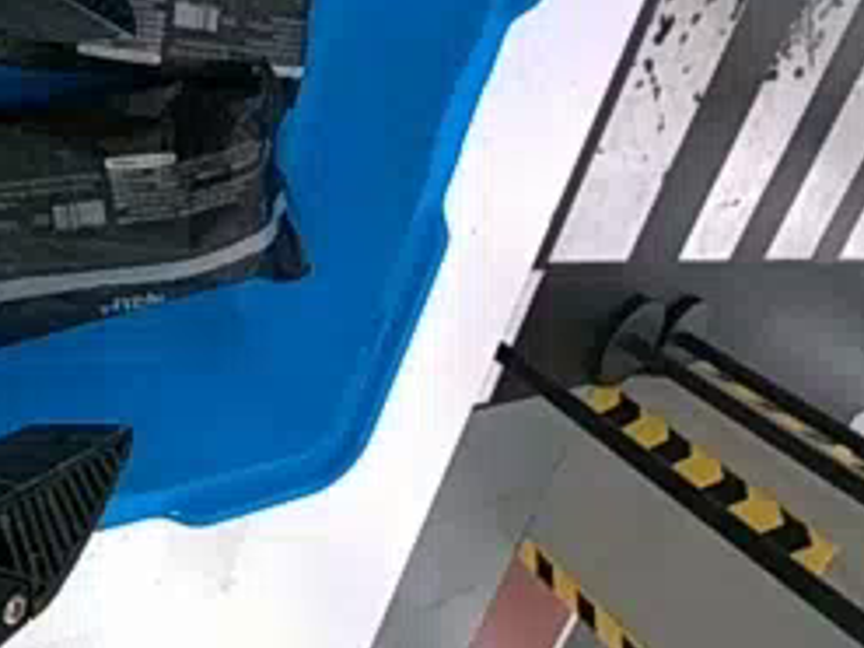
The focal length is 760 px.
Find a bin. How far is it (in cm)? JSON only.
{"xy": [246, 369], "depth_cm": 32.0}
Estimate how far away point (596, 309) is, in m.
2.263
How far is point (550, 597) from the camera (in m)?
3.055
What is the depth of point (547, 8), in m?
0.374
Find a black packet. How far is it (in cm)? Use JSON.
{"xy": [50, 215], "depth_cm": 22.1}
